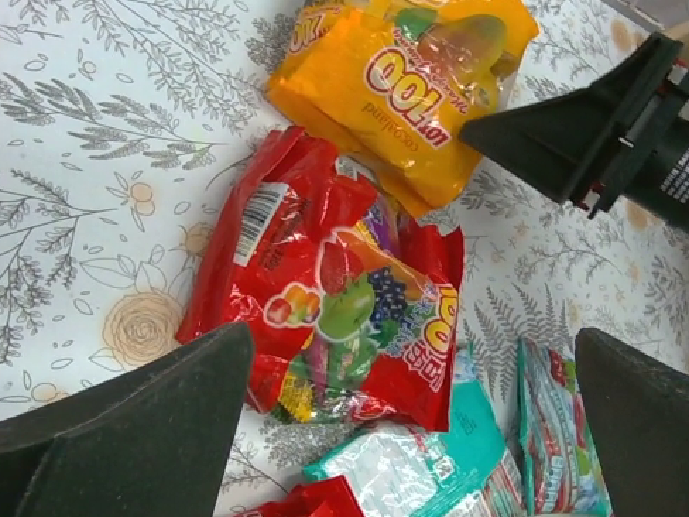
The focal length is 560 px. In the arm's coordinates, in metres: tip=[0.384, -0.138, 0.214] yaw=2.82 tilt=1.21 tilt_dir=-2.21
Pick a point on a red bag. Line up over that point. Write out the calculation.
Red bag: at (350, 321)
Going straight down, the gripper lands at: (185, 363)
Offset right in the image ≈ 0.067 m
Offset up in the image ≈ 0.022 m
Image right, in the arm's axes = (cos(yaw), sin(yaw)) = (cos(2.82), sin(2.82)) = (-0.949, 0.316)
Image up, in the arm's axes = (-sin(yaw), cos(yaw)) = (-0.316, -0.949)
Move = offset right × image right + offset up × image up = 0.067 × (-0.949, 0.316) + 0.022 × (-0.316, -0.949) = (-0.071, 0.000) m
Goal = tip + move = (0.384, -0.138) + (-0.071, 0.000) = (0.313, -0.138) m
Length of the move = √((-0.071)² + 0.000²) = 0.071 m
Lined up before moving (within 0.02 m)? 0.071 ≥ 0.02, so no
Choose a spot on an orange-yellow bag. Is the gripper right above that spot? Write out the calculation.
Orange-yellow bag: at (414, 33)
Going straight down, the gripper lands at: (185, 363)
Offset right in the image ≈ 0.085 m
Offset up in the image ≈ 0.191 m
Image right, in the arm's axes = (cos(yaw), sin(yaw)) = (cos(2.82), sin(2.82)) = (-0.949, 0.316)
Image up, in the arm's axes = (-sin(yaw), cos(yaw)) = (-0.316, -0.949)
Move = offset right × image right + offset up × image up = 0.085 × (-0.949, 0.316) + 0.191 × (-0.316, -0.949) = (-0.141, -0.154) m
Goal = tip + move = (0.384, -0.138) + (-0.141, -0.154) = (0.243, -0.292) m
Length of the move = √((-0.141)² + (-0.154)²) = 0.209 m
Lined up (within 0.02 m)? 0.209 ≥ 0.02, so no
